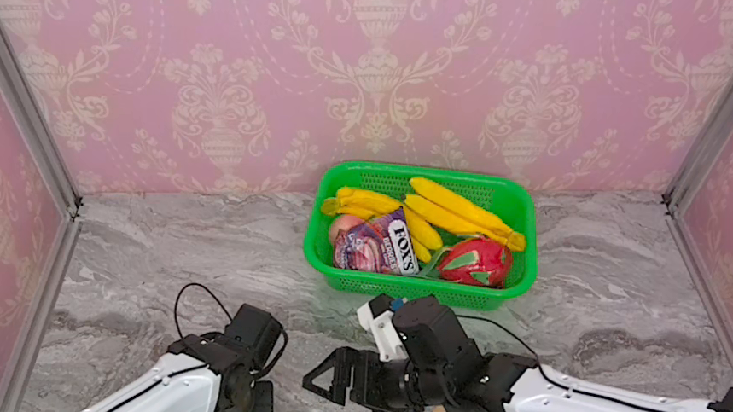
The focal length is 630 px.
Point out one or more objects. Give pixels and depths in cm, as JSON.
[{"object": "purple snack packet", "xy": [385, 244], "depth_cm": 106.2}, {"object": "red dragon fruit", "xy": [476, 261], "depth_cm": 101.8}, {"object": "green plastic basket", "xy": [433, 234], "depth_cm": 109.8}]
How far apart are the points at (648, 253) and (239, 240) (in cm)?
74.6
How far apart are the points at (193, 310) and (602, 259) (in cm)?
73.0
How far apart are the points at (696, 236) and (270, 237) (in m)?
0.82
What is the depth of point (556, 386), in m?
0.59
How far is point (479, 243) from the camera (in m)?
1.05
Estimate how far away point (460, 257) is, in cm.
103.2
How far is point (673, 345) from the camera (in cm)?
102.5
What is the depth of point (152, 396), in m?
0.56
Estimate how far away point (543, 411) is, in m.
0.59
